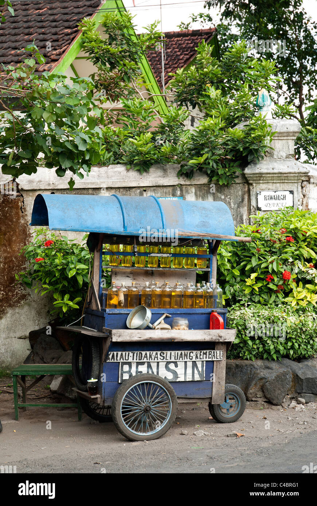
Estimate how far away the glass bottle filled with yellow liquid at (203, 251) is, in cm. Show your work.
Endpoints: (202, 240), (201, 268)
Physical size ~ 33.6 cm
Apparent size = sqrt((202 - 201)**2 + (268 - 240)**2) = 28 px
Focal length ~ 490 px
Depth = focal length * physical size / apparent size = 490 * 33.6 / 28 = 588.0 cm
